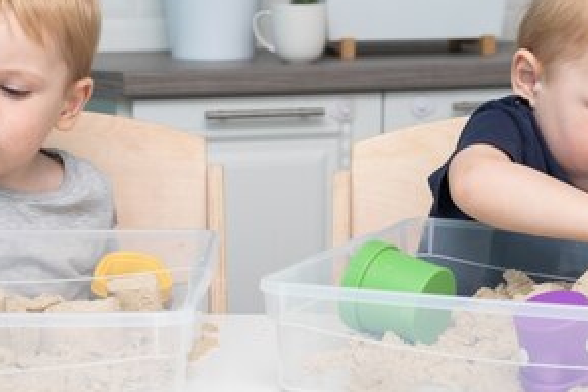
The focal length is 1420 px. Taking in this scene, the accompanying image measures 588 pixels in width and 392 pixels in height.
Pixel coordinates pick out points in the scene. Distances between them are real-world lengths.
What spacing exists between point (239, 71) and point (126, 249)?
4.81 feet

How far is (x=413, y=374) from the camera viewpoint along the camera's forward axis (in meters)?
1.02

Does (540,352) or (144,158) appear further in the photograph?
(144,158)

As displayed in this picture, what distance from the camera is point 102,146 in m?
1.65

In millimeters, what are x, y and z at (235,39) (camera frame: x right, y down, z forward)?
(-118, -316, 2889)

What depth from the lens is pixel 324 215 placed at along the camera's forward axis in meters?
2.77

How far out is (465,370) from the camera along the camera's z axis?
100cm

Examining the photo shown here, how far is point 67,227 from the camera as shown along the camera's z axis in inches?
62.3

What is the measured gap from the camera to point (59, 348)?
37.7 inches

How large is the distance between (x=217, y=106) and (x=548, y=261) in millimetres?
1479

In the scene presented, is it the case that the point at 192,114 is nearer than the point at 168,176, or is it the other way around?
the point at 168,176

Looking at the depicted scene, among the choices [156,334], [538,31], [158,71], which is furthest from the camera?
[158,71]

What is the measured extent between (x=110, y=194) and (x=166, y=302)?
0.51 m

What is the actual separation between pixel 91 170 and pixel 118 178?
0.14 feet

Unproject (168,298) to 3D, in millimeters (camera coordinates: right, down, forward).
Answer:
(-98, 80, 1115)

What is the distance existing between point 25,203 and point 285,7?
1.33m

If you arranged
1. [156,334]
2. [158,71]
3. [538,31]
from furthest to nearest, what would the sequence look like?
[158,71]
[538,31]
[156,334]

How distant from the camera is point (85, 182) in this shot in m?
1.60

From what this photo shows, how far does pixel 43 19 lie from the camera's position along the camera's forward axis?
4.79 feet

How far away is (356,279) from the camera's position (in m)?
1.08

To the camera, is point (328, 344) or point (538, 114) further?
point (538, 114)

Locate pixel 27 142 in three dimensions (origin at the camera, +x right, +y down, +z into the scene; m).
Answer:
(-0.28, -0.06, 1.48)

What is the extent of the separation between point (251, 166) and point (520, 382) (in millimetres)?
1724
